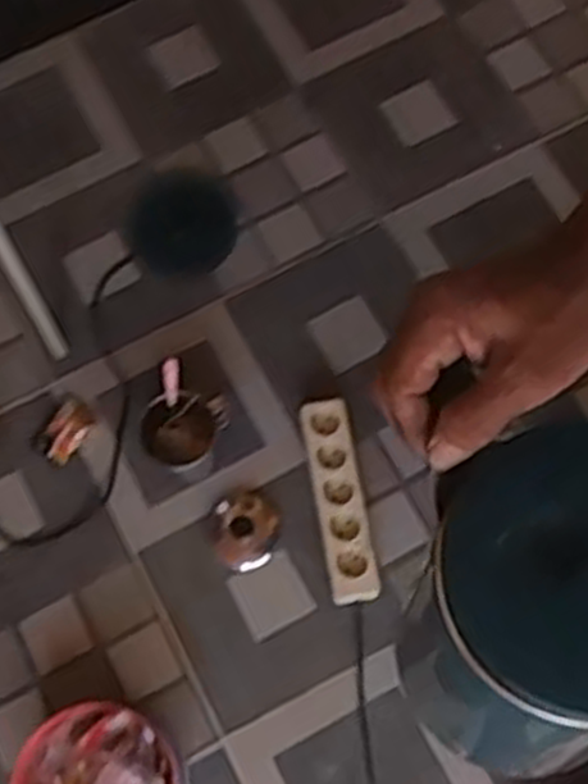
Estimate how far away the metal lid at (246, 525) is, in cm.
125.2
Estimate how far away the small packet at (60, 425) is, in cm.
130.8
